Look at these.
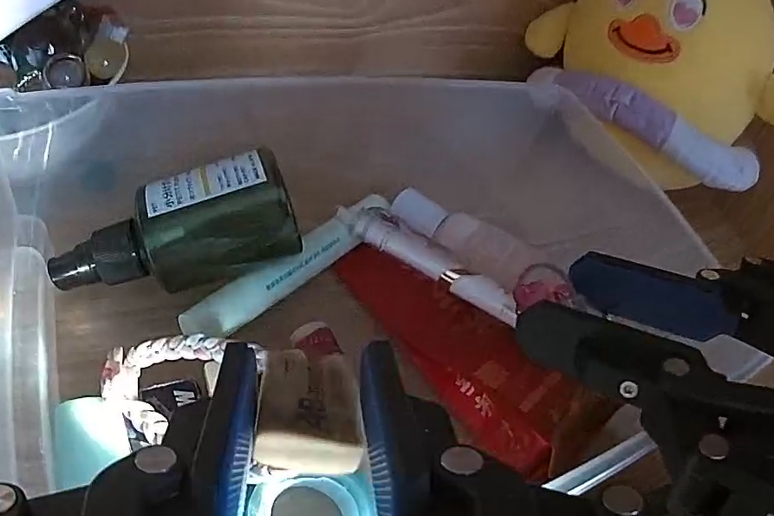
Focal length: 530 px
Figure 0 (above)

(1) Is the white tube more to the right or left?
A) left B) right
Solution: A
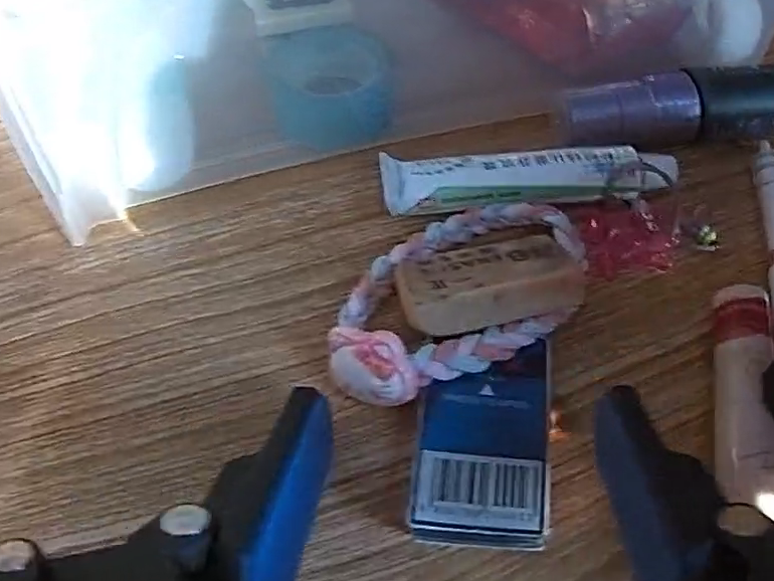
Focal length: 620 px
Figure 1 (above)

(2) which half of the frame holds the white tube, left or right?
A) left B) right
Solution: B
